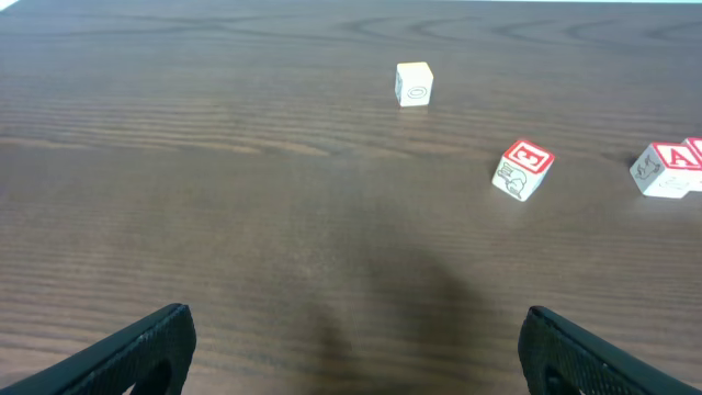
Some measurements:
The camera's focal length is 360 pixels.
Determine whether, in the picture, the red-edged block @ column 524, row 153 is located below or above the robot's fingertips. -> above
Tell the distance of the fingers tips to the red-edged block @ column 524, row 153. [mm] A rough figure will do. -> 229
